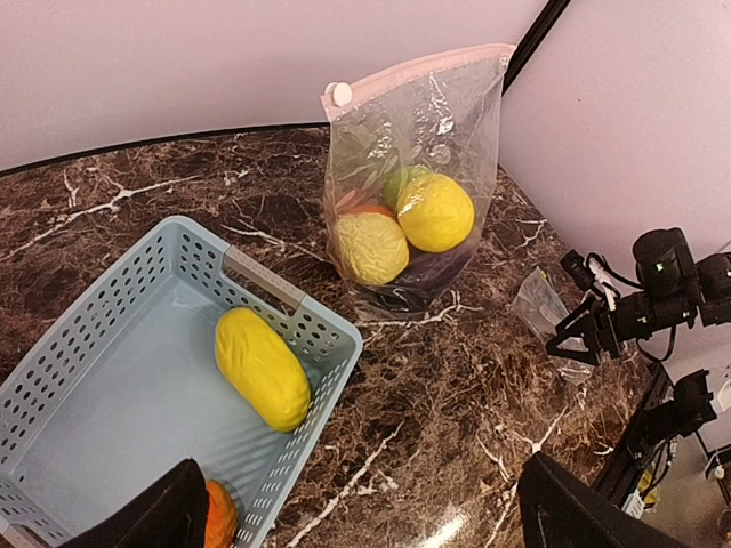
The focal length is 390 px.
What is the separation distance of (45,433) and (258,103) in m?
0.525

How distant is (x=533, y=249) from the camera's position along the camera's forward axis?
68.0 centimetres

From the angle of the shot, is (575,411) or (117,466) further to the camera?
(575,411)

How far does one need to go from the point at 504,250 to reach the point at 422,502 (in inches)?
17.21

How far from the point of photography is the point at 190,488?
83mm

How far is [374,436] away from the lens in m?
0.370

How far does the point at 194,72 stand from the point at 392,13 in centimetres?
32.1

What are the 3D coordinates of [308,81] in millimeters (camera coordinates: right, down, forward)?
(-75, -311, 573)

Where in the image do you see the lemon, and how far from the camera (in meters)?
[262,368], 0.311 meters

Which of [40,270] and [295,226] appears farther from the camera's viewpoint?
[295,226]

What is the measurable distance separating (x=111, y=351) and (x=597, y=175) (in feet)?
2.924

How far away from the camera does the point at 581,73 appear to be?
2.195ft

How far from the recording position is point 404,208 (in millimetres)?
374

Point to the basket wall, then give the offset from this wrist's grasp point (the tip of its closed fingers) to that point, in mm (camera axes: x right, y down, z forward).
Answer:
(290,459), offset (-52, 86, 183)

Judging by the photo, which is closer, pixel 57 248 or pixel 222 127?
pixel 57 248

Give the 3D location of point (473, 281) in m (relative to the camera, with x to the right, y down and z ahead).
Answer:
(0.172, 0.008, 0.558)

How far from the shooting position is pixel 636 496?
445 millimetres

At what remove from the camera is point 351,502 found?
1.061 feet

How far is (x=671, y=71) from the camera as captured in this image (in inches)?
20.18
